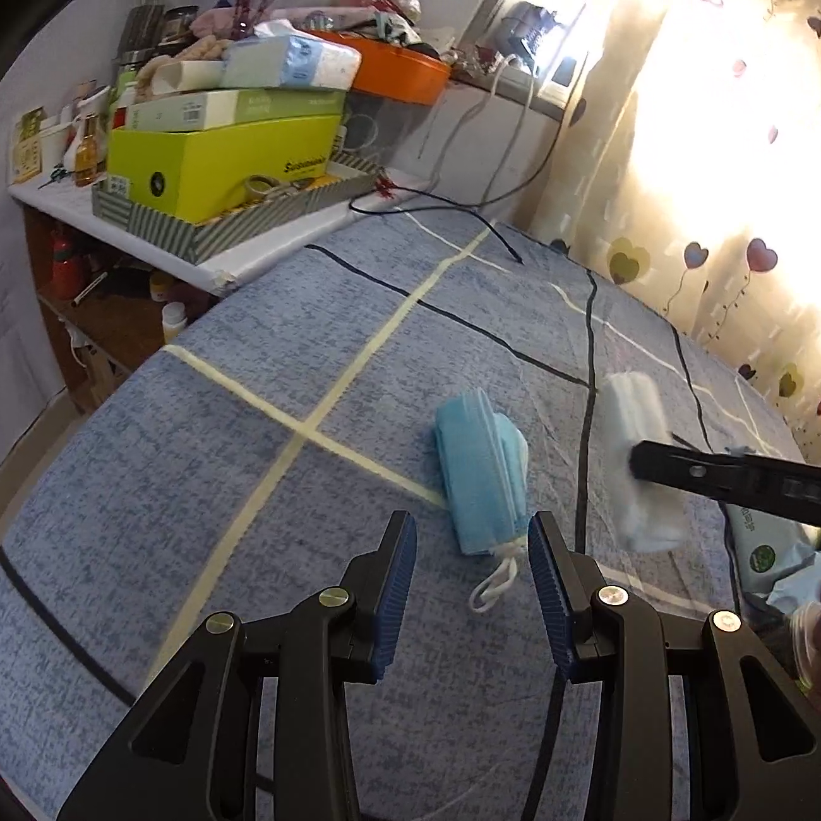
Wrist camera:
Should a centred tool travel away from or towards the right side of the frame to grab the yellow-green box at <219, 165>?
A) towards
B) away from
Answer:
B
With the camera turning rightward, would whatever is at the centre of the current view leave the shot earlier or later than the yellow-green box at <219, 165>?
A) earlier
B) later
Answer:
B
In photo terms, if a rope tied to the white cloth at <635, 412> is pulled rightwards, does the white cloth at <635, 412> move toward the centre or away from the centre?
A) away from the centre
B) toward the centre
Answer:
A
